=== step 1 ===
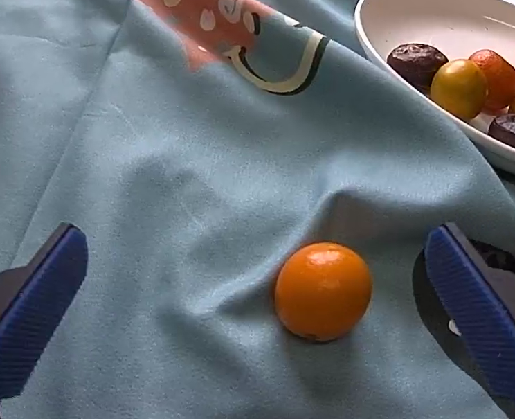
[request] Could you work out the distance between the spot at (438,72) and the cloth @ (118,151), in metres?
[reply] 0.203
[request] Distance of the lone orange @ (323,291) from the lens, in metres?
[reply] 0.154
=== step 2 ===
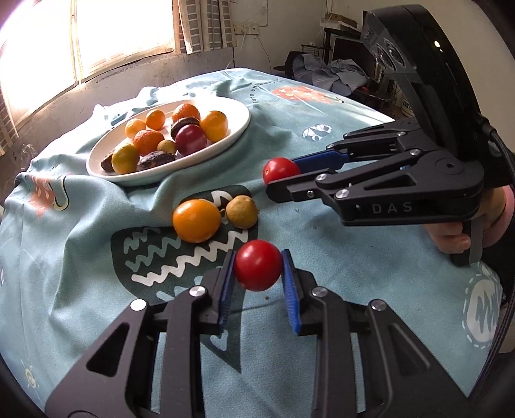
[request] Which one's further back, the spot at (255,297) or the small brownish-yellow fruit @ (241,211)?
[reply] small brownish-yellow fruit @ (241,211)
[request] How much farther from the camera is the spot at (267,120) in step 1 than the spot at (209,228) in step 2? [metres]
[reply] 0.085
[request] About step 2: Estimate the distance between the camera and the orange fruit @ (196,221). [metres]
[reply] 0.144
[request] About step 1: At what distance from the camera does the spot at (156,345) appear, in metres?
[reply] 0.160
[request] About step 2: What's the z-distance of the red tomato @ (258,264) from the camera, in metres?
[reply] 0.102
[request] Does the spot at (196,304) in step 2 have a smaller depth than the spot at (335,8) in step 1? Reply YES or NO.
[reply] YES
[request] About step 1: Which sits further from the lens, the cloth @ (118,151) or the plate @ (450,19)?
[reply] plate
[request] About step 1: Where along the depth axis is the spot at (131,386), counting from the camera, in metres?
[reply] 0.148
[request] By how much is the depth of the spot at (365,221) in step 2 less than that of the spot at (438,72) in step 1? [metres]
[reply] 0.163
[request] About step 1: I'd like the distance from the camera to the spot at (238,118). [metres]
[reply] 0.232
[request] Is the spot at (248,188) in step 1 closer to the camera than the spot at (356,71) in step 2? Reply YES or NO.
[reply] YES
